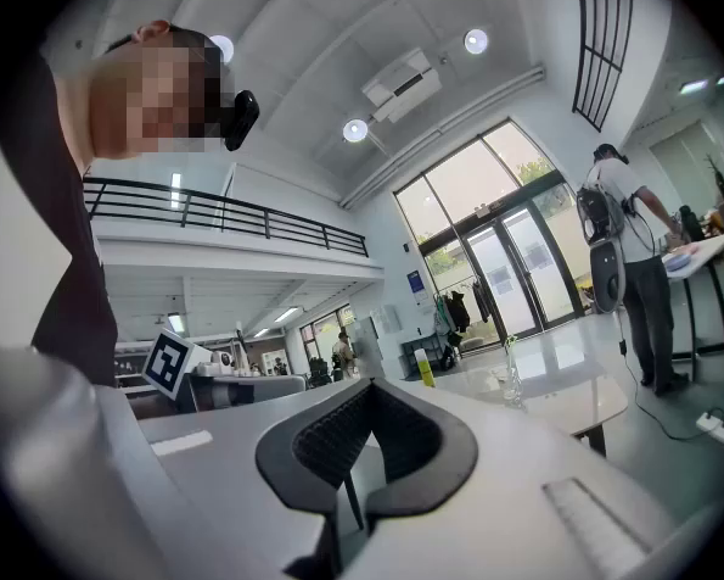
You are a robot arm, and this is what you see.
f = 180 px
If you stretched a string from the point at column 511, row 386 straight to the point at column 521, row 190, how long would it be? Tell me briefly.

Best guess: 4.05 meters.

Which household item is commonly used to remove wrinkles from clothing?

A clothes iron

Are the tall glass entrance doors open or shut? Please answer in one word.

Shut

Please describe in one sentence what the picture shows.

A fisheye view from a gripper shows a bright, high-ceilinged workspace with white tables, a balcony with a dark railing, tall glass doors, and people wearing equipment on their heads or backs.

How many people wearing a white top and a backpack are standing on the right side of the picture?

There is one such person on the right side.

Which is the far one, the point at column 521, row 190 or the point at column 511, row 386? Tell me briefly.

The point at column 521, row 190 is farther.

